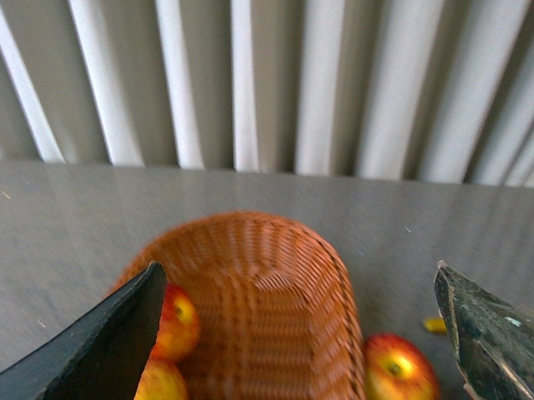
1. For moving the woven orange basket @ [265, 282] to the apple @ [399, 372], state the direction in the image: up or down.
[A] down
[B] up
A
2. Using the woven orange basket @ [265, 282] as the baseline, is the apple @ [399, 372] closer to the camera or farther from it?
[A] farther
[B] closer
B
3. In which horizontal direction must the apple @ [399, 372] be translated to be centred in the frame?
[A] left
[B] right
A
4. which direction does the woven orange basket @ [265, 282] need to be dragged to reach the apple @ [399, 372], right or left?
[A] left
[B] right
B
